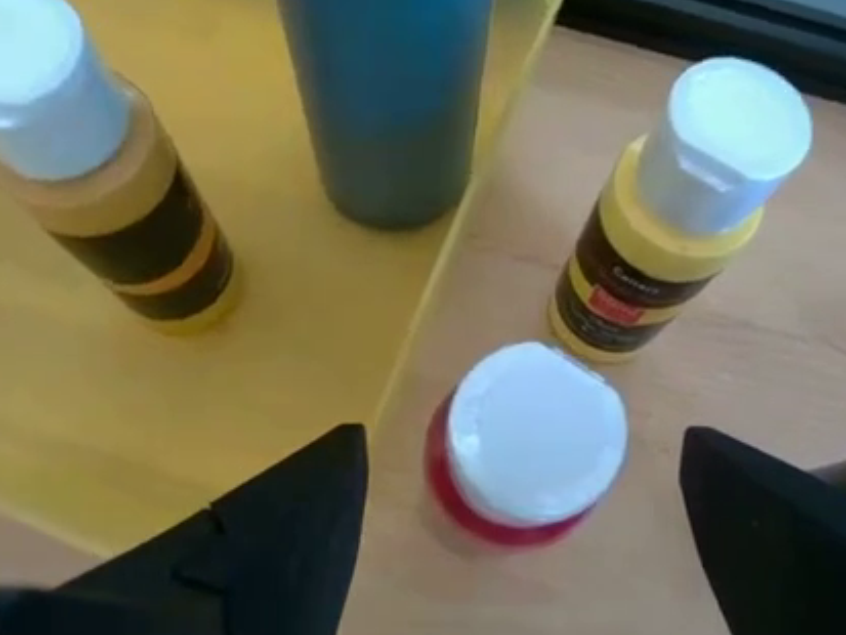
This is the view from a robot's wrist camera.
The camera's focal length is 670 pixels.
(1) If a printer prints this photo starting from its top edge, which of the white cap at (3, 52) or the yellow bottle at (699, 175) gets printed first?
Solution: the white cap
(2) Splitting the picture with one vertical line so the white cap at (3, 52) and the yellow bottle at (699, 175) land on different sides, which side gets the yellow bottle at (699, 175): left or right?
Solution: right
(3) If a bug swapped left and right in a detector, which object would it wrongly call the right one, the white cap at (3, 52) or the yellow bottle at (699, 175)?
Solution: the white cap
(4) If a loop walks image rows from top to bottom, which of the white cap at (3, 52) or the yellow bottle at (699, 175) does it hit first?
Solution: the white cap
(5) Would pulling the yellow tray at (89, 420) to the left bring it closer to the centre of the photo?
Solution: no
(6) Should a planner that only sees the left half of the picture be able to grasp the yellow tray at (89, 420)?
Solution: yes
